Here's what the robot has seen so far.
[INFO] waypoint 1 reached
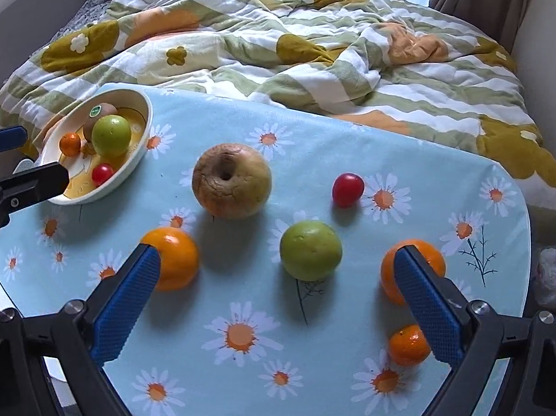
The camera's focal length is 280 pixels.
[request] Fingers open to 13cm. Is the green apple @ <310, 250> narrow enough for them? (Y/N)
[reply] Y
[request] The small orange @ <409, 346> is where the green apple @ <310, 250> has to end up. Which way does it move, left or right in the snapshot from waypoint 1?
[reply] Right
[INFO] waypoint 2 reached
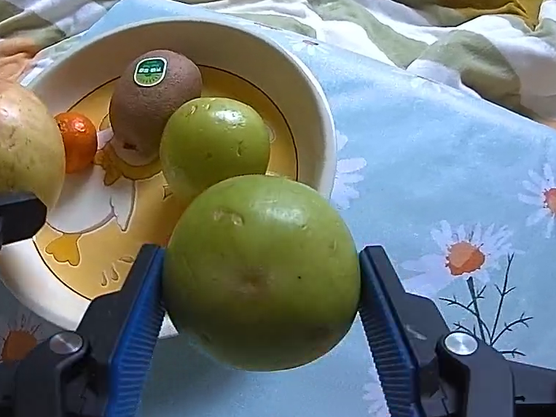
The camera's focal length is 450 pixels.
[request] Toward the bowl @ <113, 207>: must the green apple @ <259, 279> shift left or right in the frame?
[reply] Left
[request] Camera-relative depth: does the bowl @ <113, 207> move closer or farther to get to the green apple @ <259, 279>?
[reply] Closer
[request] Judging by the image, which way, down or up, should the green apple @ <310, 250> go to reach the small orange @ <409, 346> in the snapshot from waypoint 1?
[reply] Down
